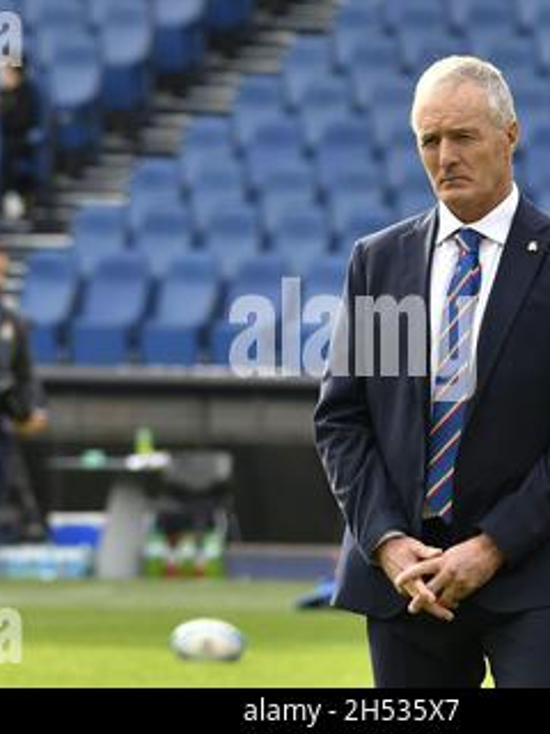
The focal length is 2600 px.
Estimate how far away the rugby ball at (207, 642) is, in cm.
1328.1
